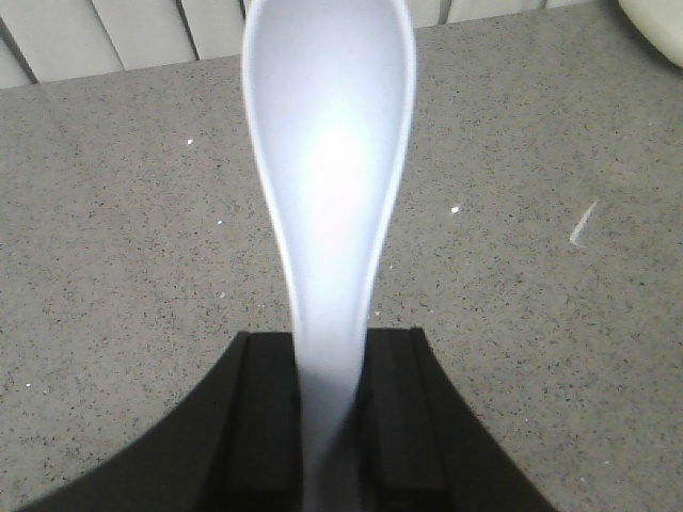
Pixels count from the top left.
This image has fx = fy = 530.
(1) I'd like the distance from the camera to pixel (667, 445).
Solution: 368mm or so.
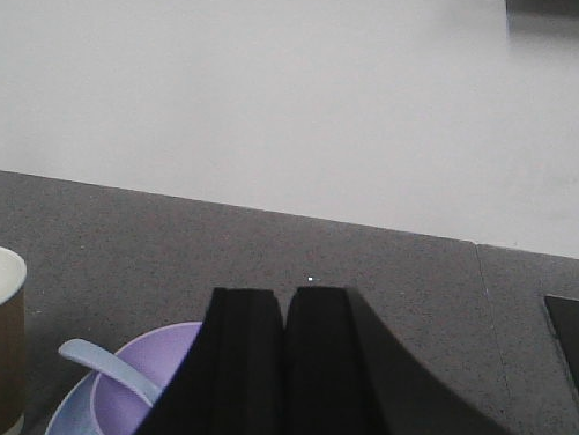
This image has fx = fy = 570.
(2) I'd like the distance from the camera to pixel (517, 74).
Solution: 633mm or so.
